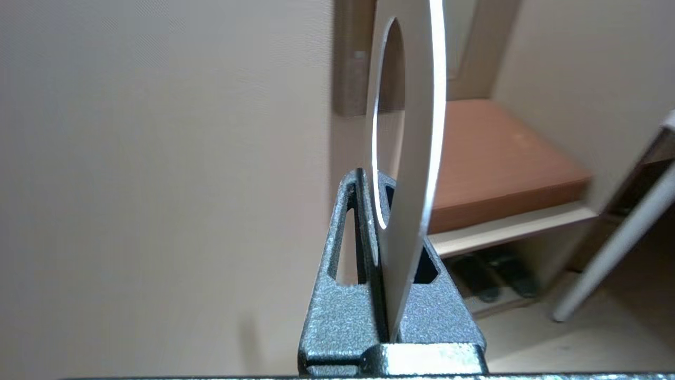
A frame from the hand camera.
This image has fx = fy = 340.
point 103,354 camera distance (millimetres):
431
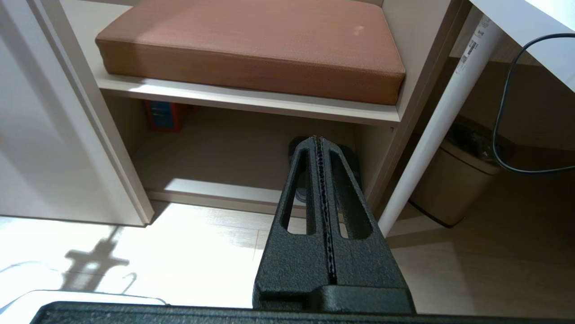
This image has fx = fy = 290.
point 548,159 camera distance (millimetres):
1210
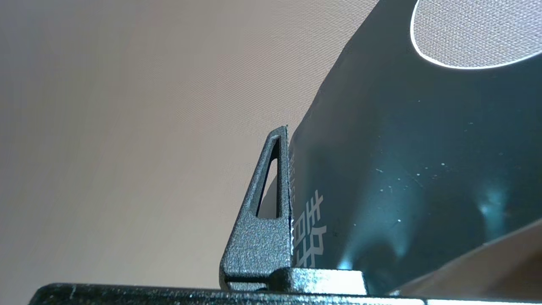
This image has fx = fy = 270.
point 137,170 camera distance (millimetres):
295
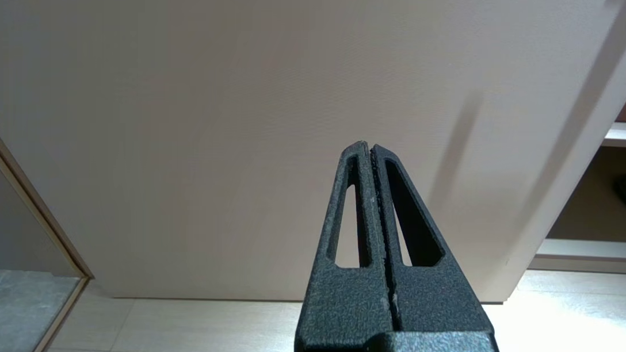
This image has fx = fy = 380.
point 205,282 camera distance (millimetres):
828
